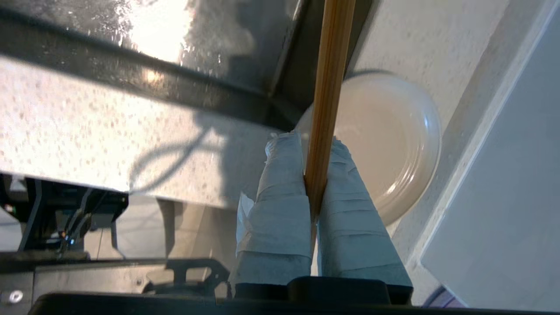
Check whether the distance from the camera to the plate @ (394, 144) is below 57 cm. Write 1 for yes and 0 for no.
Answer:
1
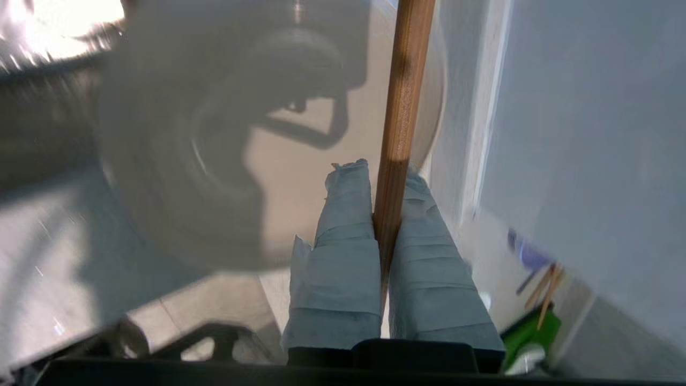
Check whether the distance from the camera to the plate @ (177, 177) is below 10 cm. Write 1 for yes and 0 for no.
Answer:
0
